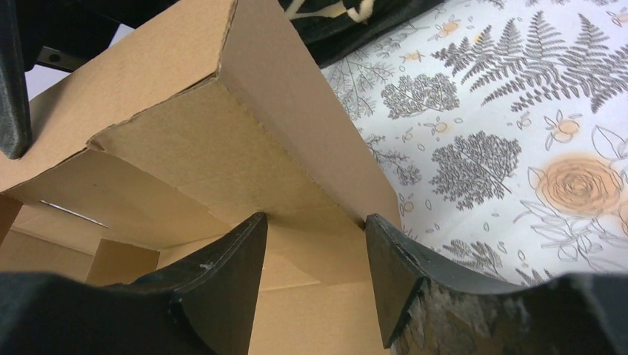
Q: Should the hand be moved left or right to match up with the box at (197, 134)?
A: Left.
